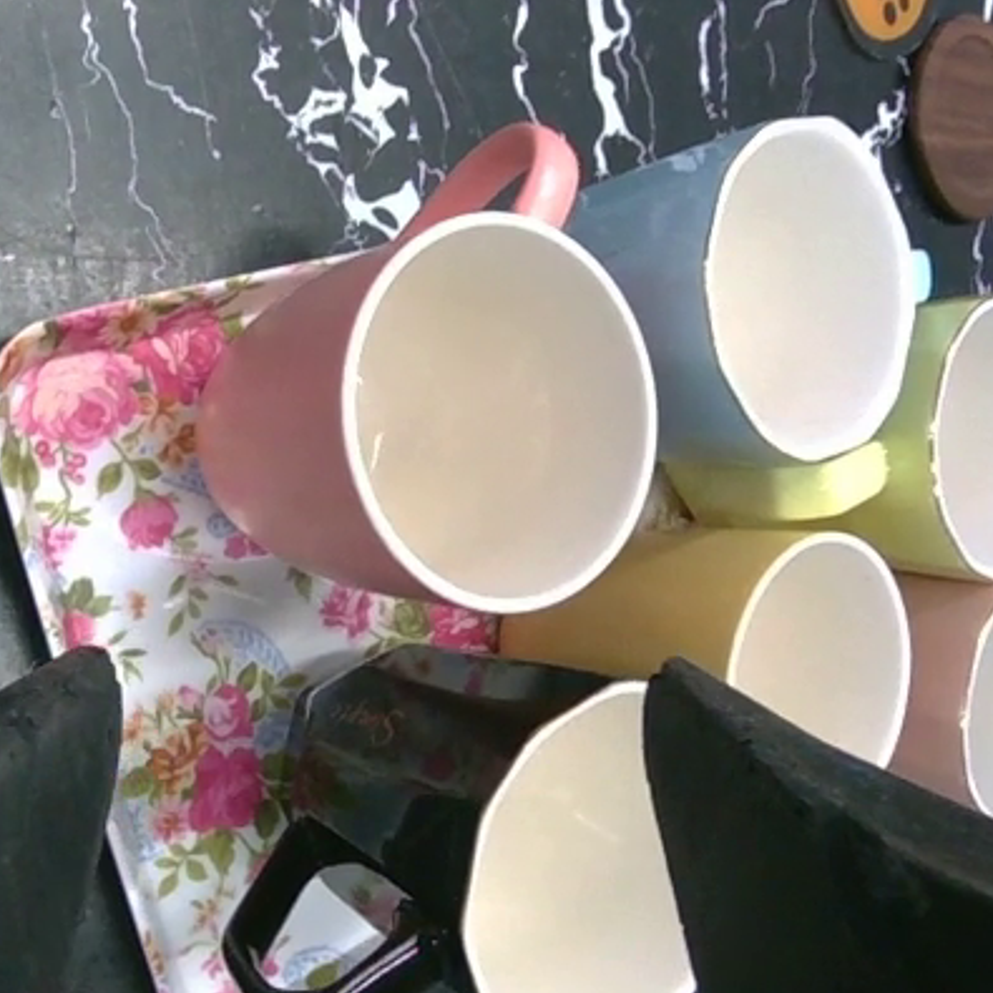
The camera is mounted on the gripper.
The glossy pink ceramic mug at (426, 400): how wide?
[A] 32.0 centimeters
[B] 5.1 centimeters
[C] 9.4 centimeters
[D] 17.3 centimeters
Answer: C
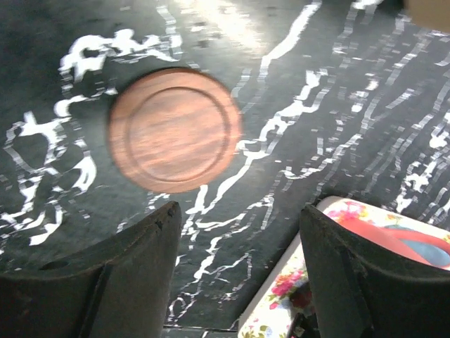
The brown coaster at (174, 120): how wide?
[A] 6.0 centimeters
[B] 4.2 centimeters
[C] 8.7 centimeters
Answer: C
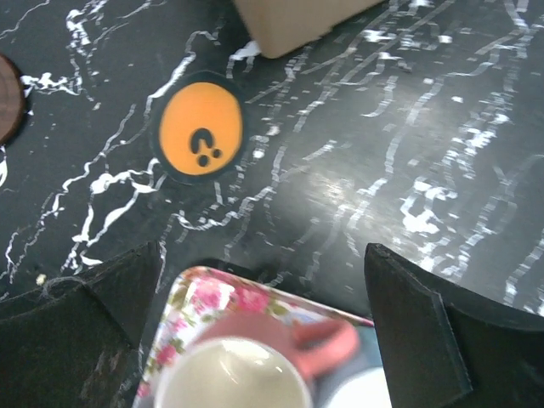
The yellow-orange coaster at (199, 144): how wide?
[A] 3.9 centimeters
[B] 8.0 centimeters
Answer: B
